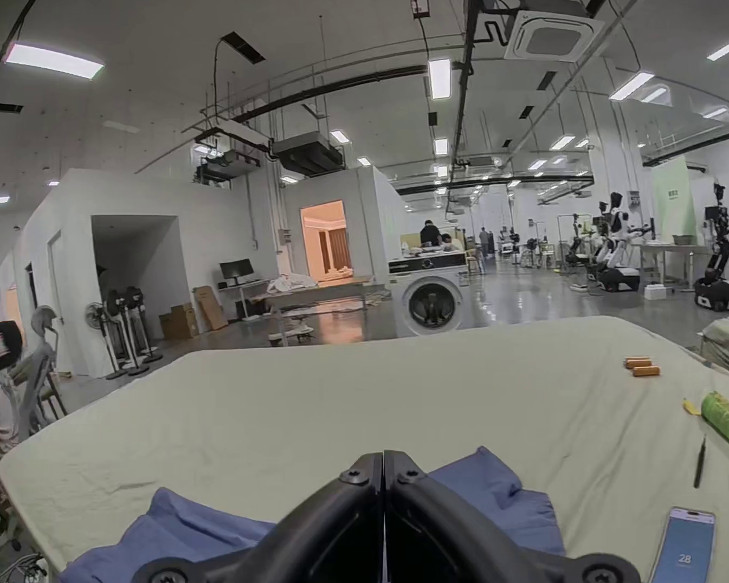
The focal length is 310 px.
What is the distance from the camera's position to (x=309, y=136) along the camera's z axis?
5809 millimetres

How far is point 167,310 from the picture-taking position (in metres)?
5.623

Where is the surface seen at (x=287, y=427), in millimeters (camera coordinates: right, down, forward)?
(-175, 296, 627)

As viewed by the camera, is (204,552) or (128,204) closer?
(204,552)

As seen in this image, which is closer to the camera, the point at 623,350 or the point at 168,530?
the point at 168,530

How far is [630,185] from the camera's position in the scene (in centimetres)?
487.6

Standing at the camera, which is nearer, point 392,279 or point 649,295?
point 392,279

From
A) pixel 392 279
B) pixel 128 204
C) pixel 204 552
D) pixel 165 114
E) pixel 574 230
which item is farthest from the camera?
pixel 574 230

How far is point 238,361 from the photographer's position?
1.193 m

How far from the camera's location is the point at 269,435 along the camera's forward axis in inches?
23.50

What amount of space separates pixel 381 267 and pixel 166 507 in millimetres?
7100

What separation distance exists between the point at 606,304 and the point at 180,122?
982.4 cm

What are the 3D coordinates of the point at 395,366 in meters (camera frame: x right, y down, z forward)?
(0.093, 0.224, 0.899)

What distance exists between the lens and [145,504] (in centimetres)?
36.9

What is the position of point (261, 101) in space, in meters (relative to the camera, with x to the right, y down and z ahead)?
(-2.593, -4.718, 6.516)

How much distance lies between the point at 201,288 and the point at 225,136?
3.438 m

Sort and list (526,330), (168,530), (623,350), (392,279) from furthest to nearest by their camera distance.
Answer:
(392,279) > (526,330) > (623,350) > (168,530)

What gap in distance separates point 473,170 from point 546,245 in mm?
2967

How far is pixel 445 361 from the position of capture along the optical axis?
873 millimetres

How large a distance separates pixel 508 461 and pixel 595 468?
13.9 cm

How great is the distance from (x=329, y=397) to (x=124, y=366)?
4674mm

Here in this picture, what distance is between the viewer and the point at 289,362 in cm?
109.4

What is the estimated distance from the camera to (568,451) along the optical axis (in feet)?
1.207
